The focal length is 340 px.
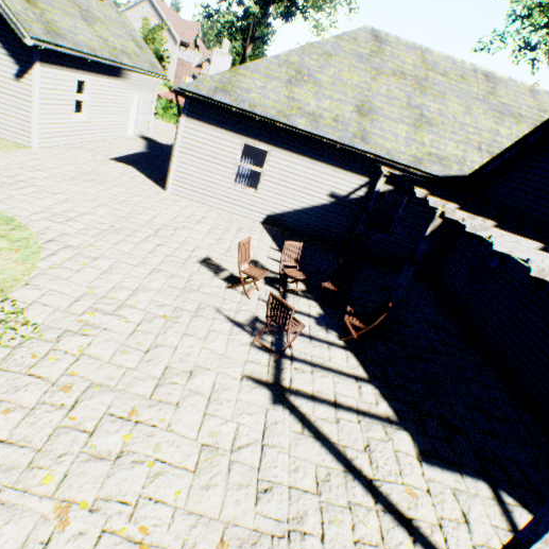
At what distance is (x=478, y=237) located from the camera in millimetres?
5345

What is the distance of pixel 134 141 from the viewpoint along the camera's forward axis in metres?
17.4

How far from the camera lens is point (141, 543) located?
321cm

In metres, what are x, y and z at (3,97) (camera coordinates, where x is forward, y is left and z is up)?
(10.87, 9.02, 5.92)

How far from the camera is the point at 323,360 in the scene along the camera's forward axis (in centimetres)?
641

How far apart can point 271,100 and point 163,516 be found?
1092 cm

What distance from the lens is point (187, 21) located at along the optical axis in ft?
178

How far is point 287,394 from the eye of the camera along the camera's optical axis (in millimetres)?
5376

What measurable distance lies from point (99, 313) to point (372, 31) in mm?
14940

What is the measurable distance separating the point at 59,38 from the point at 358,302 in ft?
42.3

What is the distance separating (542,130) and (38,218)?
1243cm

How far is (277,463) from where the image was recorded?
14.2 feet

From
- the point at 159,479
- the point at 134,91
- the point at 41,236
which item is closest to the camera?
the point at 159,479

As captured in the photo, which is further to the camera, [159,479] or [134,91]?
[134,91]

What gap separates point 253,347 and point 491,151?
11.4 metres

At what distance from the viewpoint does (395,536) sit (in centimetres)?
403

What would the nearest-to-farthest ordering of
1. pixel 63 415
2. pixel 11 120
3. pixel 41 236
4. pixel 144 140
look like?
1. pixel 63 415
2. pixel 41 236
3. pixel 11 120
4. pixel 144 140

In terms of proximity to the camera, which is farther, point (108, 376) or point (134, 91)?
point (134, 91)

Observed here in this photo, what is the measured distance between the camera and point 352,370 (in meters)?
6.43

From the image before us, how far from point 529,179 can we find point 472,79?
7.09m

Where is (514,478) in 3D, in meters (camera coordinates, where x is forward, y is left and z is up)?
(5.39, -3.64, -3.08)

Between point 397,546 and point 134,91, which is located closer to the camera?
point 397,546

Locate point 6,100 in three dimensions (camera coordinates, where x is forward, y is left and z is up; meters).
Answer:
(10.91, 8.94, 5.83)
